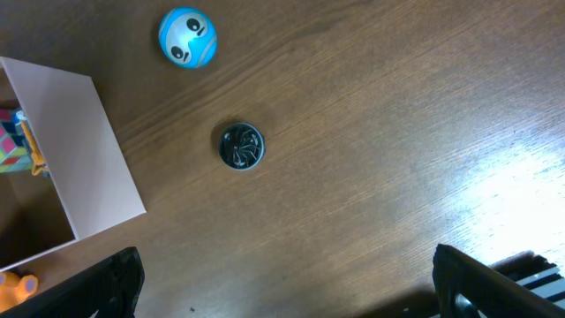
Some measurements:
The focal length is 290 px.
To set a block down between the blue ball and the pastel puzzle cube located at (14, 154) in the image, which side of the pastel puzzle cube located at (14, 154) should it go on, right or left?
Right.
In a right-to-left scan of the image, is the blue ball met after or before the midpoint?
After.
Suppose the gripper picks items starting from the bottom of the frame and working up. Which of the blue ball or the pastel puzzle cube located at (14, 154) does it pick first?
The pastel puzzle cube.
